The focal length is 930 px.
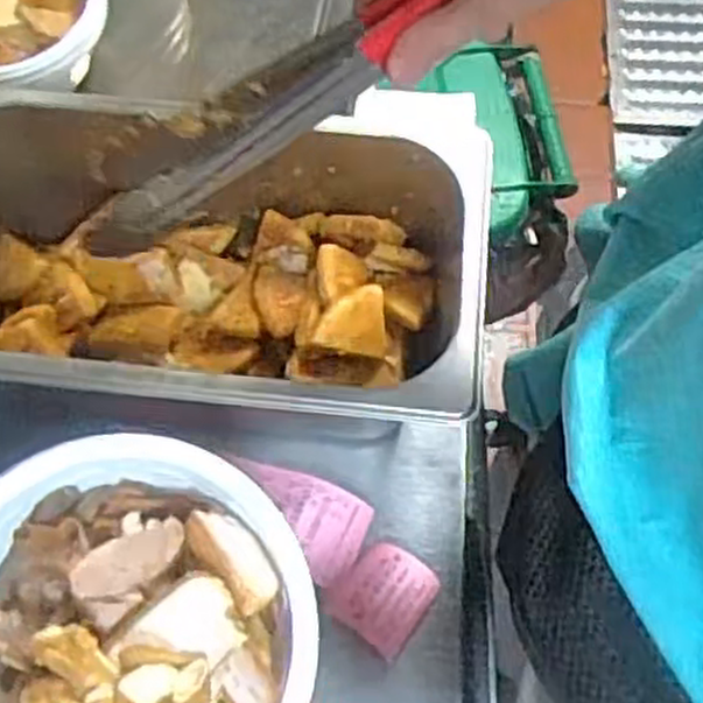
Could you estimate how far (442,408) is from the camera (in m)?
0.45

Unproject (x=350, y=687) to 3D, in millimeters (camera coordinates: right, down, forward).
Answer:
(-1, 193, 550)

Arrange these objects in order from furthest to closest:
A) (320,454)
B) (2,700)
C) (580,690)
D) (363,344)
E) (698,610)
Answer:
(320,454)
(363,344)
(580,690)
(2,700)
(698,610)

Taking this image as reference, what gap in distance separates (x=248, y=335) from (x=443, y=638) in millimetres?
214

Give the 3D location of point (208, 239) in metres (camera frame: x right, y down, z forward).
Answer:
(-0.092, -0.072, 0.586)

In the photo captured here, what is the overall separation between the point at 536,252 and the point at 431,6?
0.72m

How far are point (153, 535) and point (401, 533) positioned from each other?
201 millimetres

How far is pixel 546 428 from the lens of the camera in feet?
1.58

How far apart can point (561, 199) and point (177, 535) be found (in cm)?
77.0

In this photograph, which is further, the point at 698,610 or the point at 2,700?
the point at 2,700

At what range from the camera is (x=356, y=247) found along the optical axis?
57.1 cm

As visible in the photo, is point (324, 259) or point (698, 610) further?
point (324, 259)

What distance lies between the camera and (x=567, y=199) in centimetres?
106.6

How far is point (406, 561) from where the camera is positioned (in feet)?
1.83

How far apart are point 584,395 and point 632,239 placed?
0.232 ft

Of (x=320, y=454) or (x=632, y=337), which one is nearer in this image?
(x=632, y=337)

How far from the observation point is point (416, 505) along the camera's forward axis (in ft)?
1.93

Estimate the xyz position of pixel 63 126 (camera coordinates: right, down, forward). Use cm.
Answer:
(-16.2, -12.7, 51.1)

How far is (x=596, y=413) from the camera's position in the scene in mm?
380

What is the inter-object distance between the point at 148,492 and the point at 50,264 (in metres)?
0.19

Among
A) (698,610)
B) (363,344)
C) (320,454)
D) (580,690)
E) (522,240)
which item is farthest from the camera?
(522,240)

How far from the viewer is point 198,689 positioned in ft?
1.25

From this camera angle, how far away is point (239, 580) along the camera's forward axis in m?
0.41
